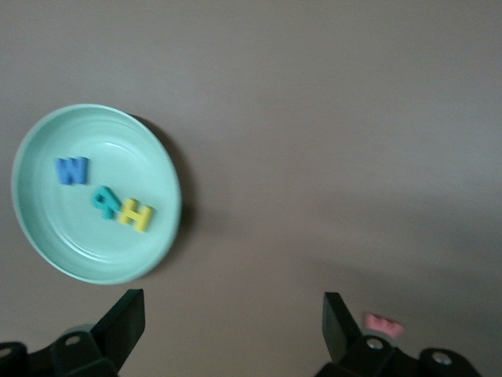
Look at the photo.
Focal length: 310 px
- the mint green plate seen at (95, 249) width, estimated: 20.2 cm
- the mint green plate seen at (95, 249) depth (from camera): 36.4 cm
